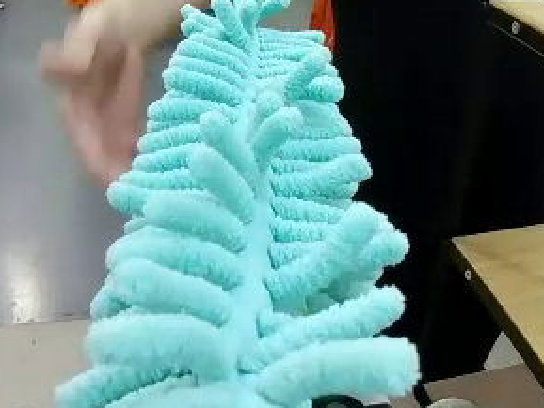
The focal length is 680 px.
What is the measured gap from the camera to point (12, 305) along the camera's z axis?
75.84 inches

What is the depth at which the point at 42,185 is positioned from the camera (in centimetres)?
250.7

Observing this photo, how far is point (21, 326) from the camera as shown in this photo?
6.086 feet

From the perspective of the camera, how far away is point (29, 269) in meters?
2.081

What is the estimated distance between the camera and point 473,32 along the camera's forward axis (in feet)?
2.197

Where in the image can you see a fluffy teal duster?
(240, 299)

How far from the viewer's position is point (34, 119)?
2970mm

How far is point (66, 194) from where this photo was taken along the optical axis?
2462mm

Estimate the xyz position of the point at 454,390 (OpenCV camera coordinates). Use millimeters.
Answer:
(162, 165, 574)

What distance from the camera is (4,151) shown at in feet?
8.929

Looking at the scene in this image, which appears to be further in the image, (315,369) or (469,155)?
(469,155)

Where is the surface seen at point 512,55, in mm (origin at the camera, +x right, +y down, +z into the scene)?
(259, -152, 685)

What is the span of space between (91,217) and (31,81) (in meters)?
1.366

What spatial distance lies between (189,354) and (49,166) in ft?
8.834

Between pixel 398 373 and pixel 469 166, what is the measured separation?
685 mm

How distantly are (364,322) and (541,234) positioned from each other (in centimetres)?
43.3
